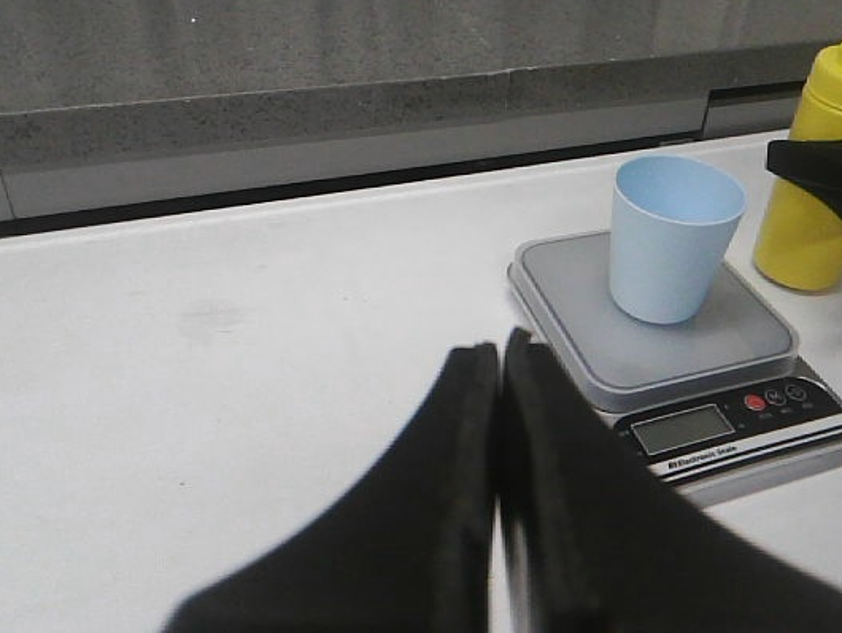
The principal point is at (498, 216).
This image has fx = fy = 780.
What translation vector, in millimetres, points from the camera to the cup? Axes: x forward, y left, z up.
(481, -112, 5)

